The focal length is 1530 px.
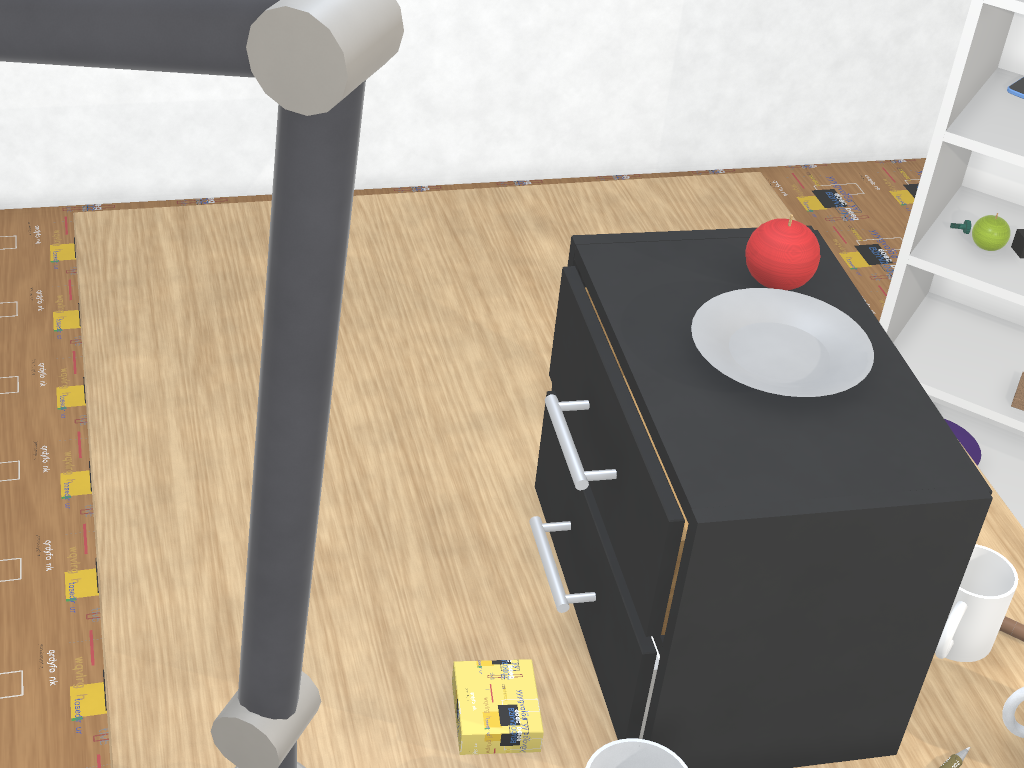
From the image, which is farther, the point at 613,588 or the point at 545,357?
the point at 545,357

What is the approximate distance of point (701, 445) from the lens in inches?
44.66

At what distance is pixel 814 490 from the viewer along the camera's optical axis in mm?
1105

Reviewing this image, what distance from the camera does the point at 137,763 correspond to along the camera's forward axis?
4.007 feet

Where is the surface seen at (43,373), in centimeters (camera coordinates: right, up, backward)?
(-90.4, 2.0, -294.4)

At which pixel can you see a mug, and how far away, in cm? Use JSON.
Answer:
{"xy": [978, 612], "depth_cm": 134.7}

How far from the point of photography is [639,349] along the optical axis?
1.223 m

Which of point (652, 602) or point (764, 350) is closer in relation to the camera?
point (652, 602)

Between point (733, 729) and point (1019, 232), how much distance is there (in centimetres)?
166.3

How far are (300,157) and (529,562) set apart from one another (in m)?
0.720

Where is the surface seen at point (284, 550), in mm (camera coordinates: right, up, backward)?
(-145, -106, -976)

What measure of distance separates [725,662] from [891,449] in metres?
0.206

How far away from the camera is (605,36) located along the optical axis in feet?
11.464

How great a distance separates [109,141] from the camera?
131.83 inches

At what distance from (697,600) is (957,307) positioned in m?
1.979

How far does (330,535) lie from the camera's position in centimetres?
144.5

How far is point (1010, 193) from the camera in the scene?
9.127 ft

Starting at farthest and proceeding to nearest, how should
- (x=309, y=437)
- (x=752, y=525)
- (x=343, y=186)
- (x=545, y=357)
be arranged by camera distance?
(x=545, y=357) > (x=752, y=525) > (x=309, y=437) > (x=343, y=186)
